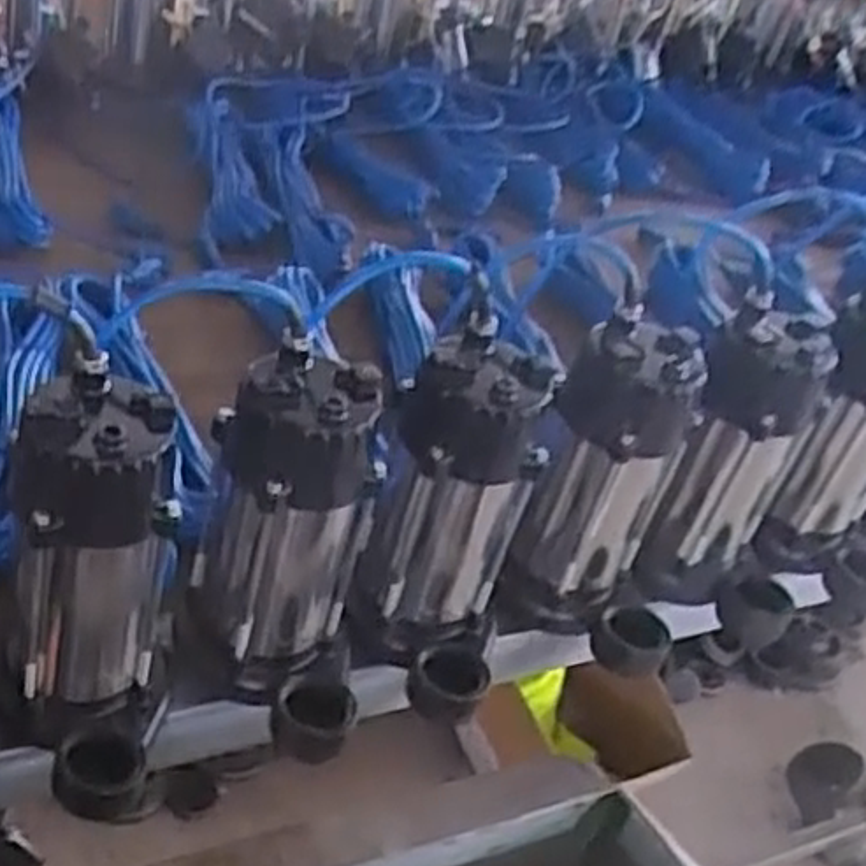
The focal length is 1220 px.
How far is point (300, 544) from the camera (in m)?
0.734
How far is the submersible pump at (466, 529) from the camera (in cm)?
84.1
